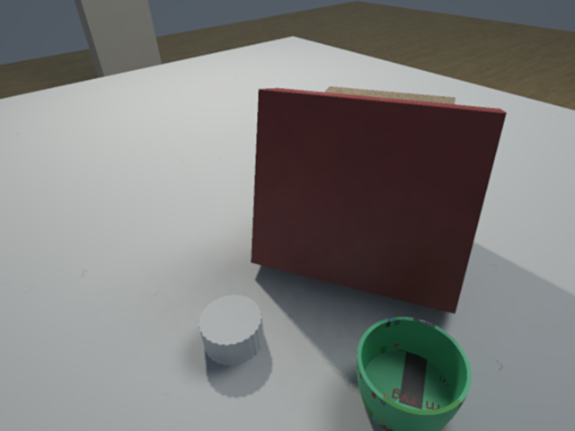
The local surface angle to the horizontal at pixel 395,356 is 1°.
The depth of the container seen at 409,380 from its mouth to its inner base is 1.0 inches.
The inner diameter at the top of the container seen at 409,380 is 2.1 inches.
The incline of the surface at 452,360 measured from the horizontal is 85°.
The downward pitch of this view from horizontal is 36°.
